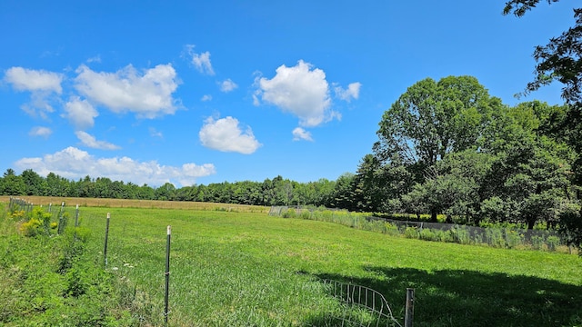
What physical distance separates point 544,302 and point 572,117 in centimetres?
384

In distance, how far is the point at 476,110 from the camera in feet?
104

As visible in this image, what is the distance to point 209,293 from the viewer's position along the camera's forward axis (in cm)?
609

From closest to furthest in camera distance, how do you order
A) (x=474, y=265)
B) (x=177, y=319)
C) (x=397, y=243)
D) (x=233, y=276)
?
(x=177, y=319), (x=233, y=276), (x=474, y=265), (x=397, y=243)

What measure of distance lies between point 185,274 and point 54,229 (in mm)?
8814

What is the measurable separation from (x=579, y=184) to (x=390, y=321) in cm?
453

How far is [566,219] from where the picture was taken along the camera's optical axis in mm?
6074

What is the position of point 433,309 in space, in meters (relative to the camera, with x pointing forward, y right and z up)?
(6.31, 2.63, -2.70)

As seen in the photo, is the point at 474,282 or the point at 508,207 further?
the point at 508,207

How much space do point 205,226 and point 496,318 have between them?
2054 centimetres

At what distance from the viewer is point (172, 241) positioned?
597 inches

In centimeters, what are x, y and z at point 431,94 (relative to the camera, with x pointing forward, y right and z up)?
(3372, 1388, 687)

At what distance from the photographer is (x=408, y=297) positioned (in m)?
2.53

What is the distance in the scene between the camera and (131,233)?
17.4 m

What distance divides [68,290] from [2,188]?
318 feet

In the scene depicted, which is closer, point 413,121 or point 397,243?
point 397,243

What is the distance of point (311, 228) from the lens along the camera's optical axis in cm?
2659

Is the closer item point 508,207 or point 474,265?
point 474,265

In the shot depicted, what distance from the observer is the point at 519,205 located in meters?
23.7

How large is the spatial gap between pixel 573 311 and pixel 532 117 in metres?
33.9

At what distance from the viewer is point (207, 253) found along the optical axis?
1192 cm

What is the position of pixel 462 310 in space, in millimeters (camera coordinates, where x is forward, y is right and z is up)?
(6355, 3192, -2735)

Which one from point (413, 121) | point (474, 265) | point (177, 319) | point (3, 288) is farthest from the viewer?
point (413, 121)
